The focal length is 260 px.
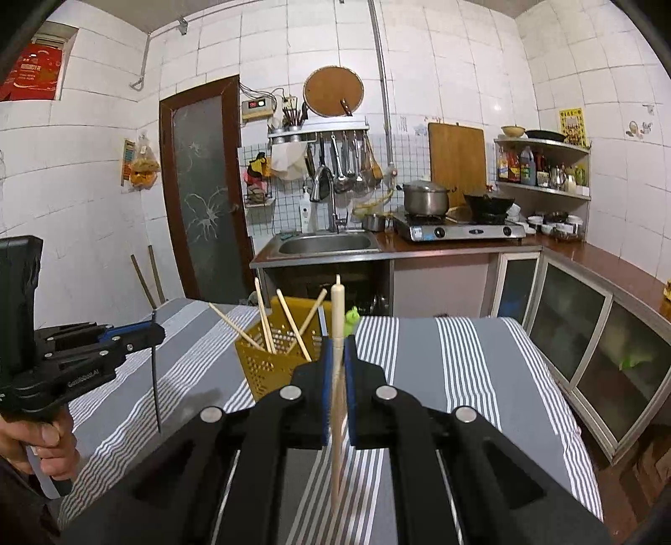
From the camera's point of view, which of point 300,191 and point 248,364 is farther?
point 300,191

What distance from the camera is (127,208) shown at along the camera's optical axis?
4.403 ft

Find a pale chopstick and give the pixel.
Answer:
(335,440)

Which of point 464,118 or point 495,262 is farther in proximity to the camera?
point 464,118

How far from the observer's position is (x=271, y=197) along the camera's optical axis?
152.6cm

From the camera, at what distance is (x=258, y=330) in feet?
1.26

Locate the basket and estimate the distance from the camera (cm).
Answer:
(268, 361), 32.4 cm

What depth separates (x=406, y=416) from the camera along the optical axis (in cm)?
6.8

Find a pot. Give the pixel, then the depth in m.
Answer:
[425, 197], 1.189 m

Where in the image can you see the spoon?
(156, 386)

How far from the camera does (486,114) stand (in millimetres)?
1336

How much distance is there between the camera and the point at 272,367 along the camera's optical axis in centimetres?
32.5

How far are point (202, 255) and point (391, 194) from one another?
54.33 inches

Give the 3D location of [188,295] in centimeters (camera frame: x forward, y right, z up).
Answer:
(181.0, -117.0, -15.9)

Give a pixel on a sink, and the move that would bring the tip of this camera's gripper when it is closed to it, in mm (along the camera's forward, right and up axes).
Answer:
(325,243), offset (1203, -55, 199)

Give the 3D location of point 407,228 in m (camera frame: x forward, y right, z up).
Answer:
(1.185, 0.343, 0.221)

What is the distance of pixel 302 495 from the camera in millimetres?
229

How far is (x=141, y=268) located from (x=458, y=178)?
2.32m

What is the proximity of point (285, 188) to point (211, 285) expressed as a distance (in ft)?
3.02

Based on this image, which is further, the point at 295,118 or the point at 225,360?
the point at 295,118

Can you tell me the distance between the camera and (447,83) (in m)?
1.27

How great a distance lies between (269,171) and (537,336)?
1.88 meters
